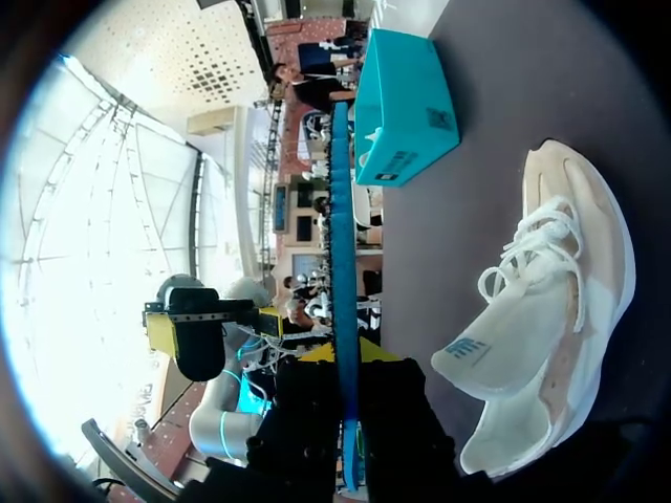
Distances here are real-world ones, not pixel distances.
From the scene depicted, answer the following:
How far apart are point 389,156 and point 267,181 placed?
771.2cm

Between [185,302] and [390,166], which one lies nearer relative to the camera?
[185,302]

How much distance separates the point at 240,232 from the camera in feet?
23.712

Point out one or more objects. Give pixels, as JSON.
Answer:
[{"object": "insole", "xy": [341, 253]}, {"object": "shoe", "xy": [556, 315]}]

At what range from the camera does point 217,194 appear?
6876mm

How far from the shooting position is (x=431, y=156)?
388mm

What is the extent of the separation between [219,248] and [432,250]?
8.657 meters

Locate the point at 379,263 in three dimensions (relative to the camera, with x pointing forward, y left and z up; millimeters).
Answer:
(2520, -322, -68)

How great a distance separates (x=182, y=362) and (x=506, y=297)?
0.305m

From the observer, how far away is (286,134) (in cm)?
642.4

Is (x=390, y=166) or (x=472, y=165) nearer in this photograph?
(x=472, y=165)

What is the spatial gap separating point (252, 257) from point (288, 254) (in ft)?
5.259

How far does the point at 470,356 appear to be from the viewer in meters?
0.087

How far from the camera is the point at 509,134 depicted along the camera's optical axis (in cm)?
19.4

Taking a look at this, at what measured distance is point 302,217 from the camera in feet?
23.107

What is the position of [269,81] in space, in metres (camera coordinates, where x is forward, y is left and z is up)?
(4.955, 2.558, 5.574)

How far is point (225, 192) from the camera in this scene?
687.2 cm

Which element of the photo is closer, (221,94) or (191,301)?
(191,301)
